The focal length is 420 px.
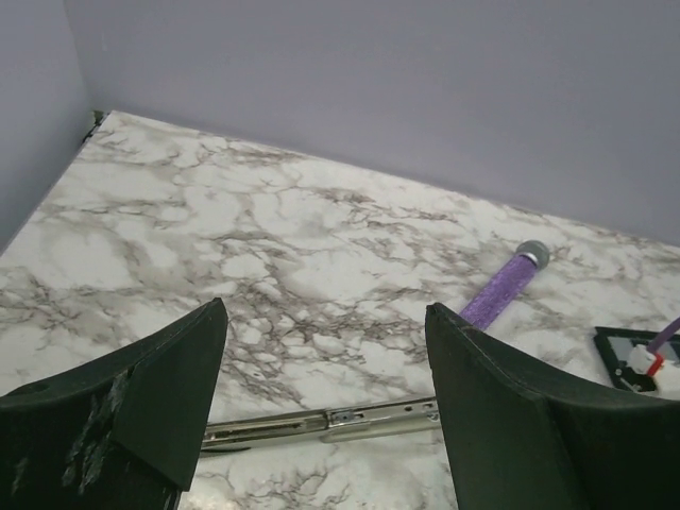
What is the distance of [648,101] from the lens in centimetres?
60.0

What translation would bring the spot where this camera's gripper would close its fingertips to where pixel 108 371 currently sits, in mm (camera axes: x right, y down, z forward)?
(-42, 4, -64)

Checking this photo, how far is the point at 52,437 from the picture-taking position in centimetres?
6.1

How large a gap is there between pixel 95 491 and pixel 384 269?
52.7 centimetres

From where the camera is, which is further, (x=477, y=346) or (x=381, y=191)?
(x=381, y=191)

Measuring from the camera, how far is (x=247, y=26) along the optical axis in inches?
22.01

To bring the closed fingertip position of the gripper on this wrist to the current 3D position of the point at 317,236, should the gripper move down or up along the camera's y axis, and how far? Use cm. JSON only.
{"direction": "up", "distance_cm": 5.2}

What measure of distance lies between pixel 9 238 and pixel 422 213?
567 mm

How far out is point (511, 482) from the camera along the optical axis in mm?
76

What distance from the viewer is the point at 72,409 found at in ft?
0.214

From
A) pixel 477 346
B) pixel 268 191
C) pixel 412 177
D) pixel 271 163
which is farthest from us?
pixel 412 177

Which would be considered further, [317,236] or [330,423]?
[317,236]

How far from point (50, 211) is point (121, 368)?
541mm

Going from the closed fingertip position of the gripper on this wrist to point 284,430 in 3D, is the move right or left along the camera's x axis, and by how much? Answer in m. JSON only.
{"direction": "left", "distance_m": 0.050}

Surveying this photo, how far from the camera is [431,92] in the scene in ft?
2.011

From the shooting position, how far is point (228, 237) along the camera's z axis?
1.829 ft

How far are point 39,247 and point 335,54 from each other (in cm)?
45.0

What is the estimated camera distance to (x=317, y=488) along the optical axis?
1.309 ft

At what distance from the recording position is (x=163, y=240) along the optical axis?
529mm

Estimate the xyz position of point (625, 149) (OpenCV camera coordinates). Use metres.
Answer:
(0.454, -0.178, 0.661)

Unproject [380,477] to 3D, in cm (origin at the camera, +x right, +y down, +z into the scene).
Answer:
(3.8, 22.0, 41.8)

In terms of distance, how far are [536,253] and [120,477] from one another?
2.096 ft

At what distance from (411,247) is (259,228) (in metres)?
0.226

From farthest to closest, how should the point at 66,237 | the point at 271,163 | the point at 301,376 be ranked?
the point at 271,163 > the point at 66,237 > the point at 301,376

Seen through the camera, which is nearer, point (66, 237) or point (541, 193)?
point (66, 237)

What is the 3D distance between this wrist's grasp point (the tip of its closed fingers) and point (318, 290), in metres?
0.392

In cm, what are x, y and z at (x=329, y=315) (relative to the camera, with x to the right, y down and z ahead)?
(-1.6, 6.9, 52.1)
